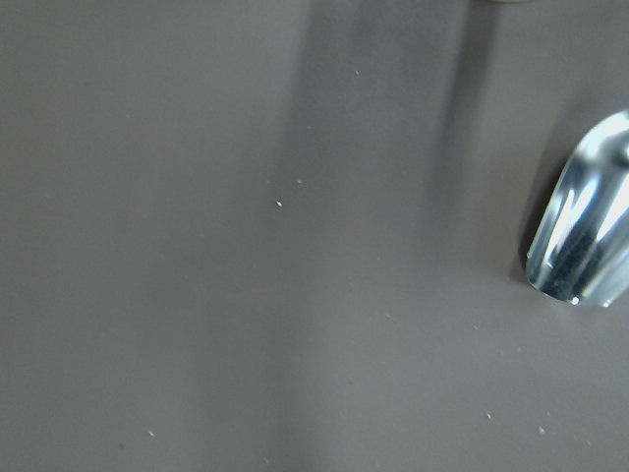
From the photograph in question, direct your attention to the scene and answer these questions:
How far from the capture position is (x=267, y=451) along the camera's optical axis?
34.2 centimetres

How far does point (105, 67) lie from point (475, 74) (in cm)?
28.8

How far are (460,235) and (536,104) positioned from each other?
0.117 meters

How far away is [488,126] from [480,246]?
3.65 inches

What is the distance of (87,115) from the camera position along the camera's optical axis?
353 mm

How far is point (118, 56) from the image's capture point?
0.355 metres

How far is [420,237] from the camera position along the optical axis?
0.347 meters

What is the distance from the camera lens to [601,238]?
0.326m

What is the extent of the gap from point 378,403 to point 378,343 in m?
0.045

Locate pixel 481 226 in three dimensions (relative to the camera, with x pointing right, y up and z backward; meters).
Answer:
(0.126, 0.006, -0.347)

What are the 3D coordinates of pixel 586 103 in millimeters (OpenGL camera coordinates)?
(208, 101, -349)

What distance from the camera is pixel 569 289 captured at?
1.088 feet

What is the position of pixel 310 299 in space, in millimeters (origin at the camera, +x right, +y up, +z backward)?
(-4, -49, -346)

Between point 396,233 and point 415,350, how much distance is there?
0.090m

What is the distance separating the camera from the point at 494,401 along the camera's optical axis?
34.1 centimetres

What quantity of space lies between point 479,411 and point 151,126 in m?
0.331

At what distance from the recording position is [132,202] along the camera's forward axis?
1.149 feet

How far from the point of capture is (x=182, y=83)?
1.160 feet
